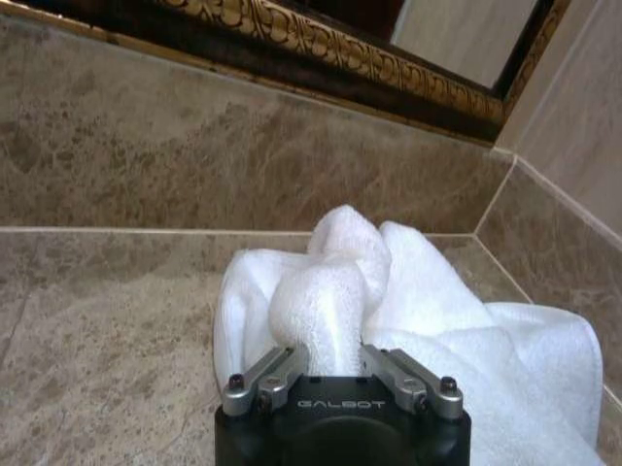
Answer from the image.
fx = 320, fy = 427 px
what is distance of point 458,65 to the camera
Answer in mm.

around 517 mm

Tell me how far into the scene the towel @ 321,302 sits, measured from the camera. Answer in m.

around 0.169 m

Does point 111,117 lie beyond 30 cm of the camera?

no

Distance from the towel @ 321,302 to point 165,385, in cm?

around 11.1 cm

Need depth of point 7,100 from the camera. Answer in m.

around 0.186 m

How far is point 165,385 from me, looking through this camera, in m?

around 0.198 m

